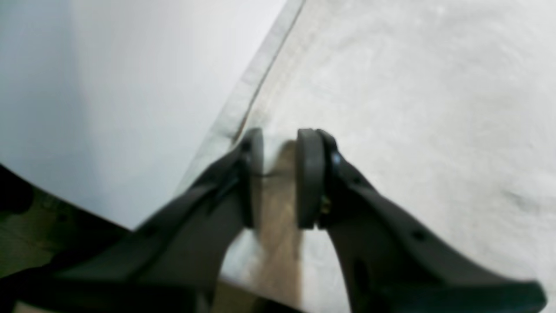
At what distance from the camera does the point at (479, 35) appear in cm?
14

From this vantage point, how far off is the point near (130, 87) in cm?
12

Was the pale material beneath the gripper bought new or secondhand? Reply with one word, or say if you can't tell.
Unknown

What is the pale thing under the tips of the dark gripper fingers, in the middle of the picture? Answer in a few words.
A pale piece of cloth

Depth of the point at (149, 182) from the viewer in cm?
12

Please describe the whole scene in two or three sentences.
Two dark gripper fingers reach in from the bottom of the picture, with their tips close together over a pale, slightly wrinkled piece of what looks like cloth. The cloth covers much of the right side, and a smooth, pale surface shows at the left. The lower left corner is dark.

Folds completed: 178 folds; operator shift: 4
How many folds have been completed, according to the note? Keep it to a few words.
178 folds

